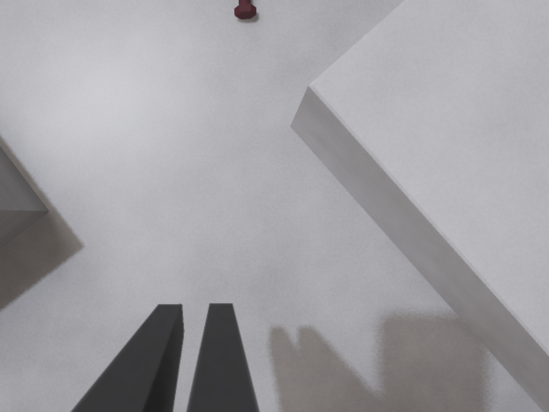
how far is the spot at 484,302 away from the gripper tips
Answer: 97 millimetres
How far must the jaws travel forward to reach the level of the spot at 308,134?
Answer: 94 millimetres
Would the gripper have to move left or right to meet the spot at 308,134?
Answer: Right
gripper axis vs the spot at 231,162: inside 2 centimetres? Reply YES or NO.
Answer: YES
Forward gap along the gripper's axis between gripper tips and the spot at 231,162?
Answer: 108 millimetres
